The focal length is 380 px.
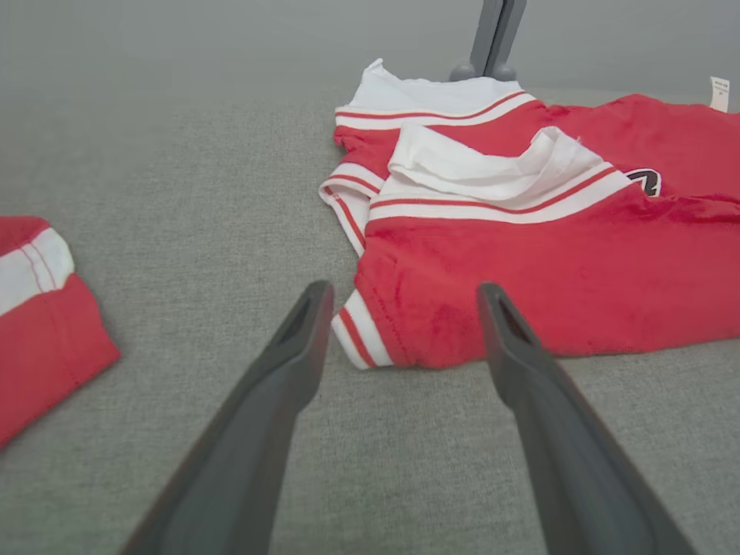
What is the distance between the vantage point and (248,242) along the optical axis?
20.6 cm

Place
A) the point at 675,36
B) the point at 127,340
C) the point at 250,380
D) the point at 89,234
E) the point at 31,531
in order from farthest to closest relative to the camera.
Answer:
the point at 675,36
the point at 89,234
the point at 127,340
the point at 31,531
the point at 250,380

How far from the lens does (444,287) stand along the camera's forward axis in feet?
0.57

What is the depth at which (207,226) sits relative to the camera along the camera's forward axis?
0.21 metres

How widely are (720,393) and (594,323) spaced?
0.221 ft

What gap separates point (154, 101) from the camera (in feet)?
0.96

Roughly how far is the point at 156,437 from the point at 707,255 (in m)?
0.29

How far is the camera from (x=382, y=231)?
0.19 m

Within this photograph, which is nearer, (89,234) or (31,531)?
(31,531)

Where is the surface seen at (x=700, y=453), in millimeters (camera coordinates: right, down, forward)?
(143, 77, 144)

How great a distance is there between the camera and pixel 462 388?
16.1 cm

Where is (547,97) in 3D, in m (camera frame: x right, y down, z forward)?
(0.155, -0.158, 0.305)

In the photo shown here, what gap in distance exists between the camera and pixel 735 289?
179 millimetres

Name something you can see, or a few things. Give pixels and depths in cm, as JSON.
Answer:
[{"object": "garment", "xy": [620, 255], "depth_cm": 19.0}]

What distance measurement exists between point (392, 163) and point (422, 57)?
43.8 centimetres

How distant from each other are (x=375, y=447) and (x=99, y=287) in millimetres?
152

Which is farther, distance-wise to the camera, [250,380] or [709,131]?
[709,131]

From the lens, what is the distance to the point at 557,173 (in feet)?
0.65
